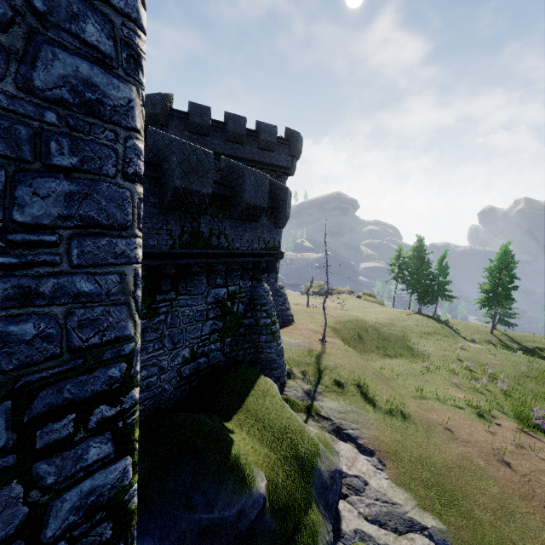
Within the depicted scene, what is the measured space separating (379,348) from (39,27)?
2448 centimetres

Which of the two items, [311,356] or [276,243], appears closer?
[276,243]

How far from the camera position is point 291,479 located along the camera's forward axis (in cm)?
789

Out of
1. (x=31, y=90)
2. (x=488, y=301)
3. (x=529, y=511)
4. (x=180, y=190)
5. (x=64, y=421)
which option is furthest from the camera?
(x=488, y=301)

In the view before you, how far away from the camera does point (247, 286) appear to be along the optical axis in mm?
12641

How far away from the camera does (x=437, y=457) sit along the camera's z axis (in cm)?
1041

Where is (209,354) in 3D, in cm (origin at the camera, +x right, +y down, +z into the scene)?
(-260, 337, 1116)

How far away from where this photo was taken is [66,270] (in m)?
2.24

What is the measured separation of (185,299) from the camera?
977 centimetres

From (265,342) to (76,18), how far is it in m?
12.2

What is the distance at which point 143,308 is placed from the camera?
27.8 feet

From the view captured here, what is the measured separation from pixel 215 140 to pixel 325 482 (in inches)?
790

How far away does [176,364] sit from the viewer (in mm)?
9852

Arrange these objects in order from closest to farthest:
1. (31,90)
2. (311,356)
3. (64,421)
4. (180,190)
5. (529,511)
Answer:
(31,90) < (64,421) < (180,190) < (529,511) < (311,356)

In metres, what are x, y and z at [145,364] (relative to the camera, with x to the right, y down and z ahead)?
(-4.11, 2.96, 8.80)

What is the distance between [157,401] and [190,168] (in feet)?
25.4

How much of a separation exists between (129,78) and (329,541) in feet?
34.6

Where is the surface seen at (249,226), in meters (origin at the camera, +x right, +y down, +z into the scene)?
(-0.95, -1.91, 11.41)

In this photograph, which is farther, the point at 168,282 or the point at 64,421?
the point at 168,282

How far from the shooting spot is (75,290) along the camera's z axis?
7.60ft

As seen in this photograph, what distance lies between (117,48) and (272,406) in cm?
1045

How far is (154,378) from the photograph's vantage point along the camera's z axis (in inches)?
361
